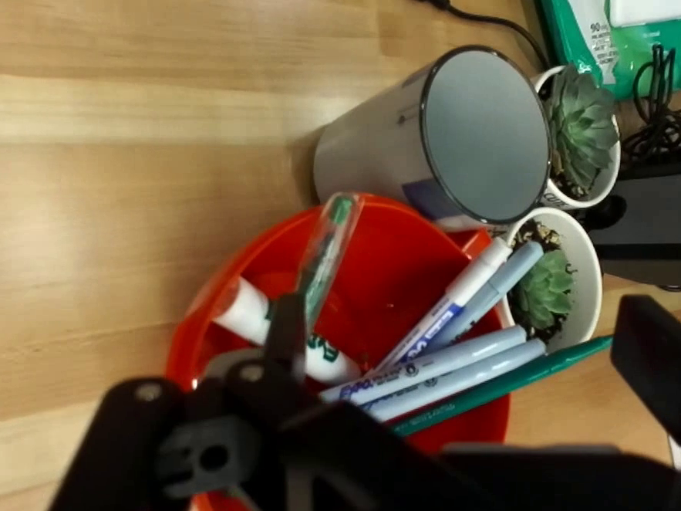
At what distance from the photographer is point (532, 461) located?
0.09 metres

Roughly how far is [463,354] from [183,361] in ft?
0.39

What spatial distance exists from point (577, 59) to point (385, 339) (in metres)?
0.25

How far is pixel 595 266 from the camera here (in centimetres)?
32.1

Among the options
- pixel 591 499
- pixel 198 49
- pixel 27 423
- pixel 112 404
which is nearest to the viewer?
pixel 591 499

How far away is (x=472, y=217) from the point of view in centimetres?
21.8

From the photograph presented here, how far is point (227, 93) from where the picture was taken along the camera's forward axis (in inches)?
10.71

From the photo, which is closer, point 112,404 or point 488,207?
point 112,404

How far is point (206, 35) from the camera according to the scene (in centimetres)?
26.9

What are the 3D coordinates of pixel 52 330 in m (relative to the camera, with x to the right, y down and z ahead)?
(-0.114, 0.030, 0.228)

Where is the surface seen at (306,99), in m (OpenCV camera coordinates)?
(-0.017, -0.081, 0.294)

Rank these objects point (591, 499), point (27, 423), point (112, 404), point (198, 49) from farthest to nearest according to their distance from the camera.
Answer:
point (198, 49) > point (27, 423) > point (112, 404) > point (591, 499)

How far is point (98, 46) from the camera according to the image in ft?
0.80

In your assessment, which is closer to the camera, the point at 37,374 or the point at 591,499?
the point at 591,499

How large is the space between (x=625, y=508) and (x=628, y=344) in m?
0.08

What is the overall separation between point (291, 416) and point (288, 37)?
0.786 ft

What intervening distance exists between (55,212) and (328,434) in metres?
0.19

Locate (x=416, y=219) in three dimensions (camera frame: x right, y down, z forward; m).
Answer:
(0.030, -0.014, 0.222)

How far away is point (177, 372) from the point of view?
0.595 ft

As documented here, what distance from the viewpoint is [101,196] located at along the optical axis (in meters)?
0.24

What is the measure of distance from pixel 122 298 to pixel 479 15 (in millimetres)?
276

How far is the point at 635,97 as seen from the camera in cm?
42.3

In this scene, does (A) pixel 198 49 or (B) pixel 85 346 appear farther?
(A) pixel 198 49
